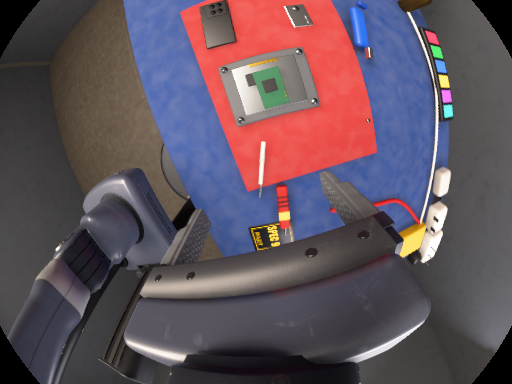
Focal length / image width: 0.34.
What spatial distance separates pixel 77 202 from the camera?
4.232ft

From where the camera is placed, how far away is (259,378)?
0.067 feet

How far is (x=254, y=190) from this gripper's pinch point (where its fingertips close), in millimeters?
330

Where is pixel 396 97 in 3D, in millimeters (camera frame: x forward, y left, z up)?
(348, -424, 285)

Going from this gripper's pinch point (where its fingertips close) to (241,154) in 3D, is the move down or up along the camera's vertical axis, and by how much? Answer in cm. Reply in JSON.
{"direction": "up", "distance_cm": 10.2}

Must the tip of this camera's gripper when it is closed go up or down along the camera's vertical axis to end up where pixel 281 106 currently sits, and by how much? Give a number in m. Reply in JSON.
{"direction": "up", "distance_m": 0.205}

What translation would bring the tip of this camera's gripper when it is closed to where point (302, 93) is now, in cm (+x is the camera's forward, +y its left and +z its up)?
(19.2, -10.2, 23.5)

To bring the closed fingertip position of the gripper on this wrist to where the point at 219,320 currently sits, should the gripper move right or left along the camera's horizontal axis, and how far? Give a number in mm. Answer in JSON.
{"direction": "left", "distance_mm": 16}

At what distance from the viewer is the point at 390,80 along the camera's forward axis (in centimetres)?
32.8

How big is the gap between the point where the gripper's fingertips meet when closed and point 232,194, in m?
0.34

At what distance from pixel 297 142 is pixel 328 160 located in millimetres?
99

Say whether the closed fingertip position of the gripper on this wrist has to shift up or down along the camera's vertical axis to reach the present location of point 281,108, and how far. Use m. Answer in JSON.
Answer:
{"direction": "up", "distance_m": 0.201}

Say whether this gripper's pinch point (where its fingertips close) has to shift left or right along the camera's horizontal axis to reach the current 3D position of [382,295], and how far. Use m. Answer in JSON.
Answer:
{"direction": "right", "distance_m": 0.029}

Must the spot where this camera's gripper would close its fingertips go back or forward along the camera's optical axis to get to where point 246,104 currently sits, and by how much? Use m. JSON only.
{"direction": "forward", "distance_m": 0.207}

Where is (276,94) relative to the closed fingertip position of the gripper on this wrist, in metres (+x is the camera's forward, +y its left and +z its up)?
(0.191, -0.041, 0.226)

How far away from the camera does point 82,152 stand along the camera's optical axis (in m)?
1.19

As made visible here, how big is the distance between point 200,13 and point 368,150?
589mm

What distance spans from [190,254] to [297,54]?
1.436 feet

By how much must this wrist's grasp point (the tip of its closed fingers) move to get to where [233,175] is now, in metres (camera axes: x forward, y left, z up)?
(0.311, 0.066, 0.052)

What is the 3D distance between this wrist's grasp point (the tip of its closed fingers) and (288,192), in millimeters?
342
